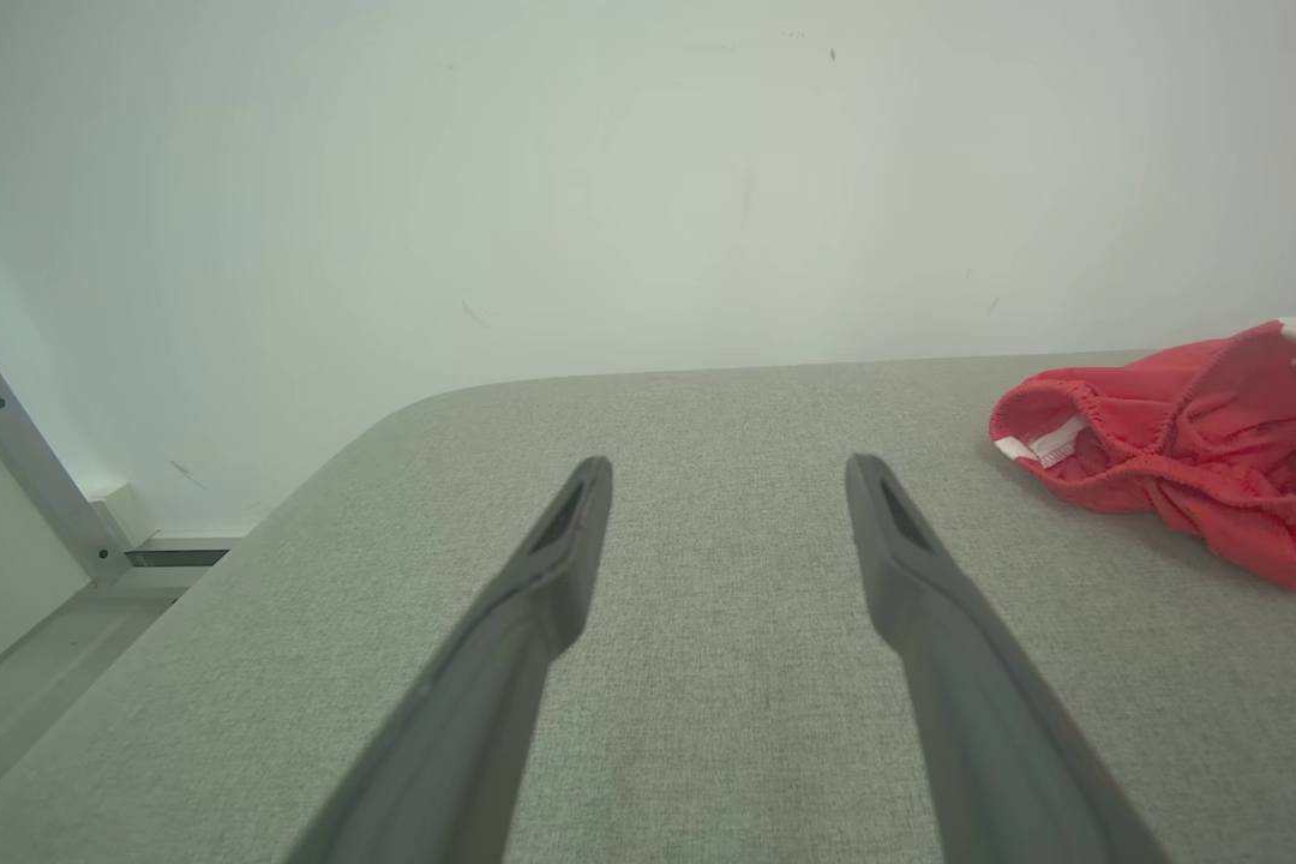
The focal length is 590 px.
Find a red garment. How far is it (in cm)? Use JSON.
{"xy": [1263, 433], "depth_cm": 24.8}
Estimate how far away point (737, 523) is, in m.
0.30
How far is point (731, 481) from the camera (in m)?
0.33
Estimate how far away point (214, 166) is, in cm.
57.2
